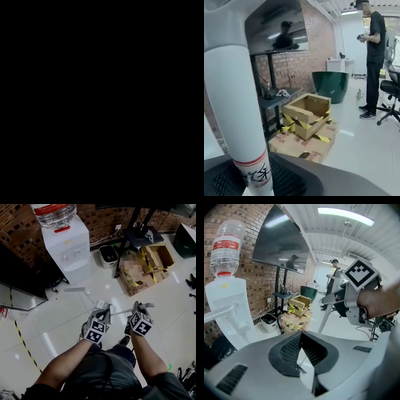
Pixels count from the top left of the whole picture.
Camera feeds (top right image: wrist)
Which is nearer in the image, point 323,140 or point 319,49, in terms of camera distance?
point 323,140

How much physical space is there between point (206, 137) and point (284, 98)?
69.7 cm

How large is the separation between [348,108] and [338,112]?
313 mm

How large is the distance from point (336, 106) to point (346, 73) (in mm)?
673

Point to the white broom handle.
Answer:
(232, 85)

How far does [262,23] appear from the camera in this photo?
652mm

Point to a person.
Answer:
(372, 53)

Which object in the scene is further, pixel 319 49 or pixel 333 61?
pixel 333 61

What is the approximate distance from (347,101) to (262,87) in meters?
2.00

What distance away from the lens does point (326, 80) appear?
6.252 feet

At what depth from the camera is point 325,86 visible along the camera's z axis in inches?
78.34

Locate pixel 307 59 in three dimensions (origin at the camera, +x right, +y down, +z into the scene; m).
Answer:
(0.149, -0.881, 2.235)

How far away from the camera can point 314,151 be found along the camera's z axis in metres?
0.73

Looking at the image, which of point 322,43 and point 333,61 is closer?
point 322,43

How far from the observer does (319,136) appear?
2.880ft

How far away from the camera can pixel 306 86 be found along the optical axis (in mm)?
2381

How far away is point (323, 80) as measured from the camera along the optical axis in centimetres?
192.2

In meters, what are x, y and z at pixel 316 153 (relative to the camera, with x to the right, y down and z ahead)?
(0.129, 0.412, 0.712)
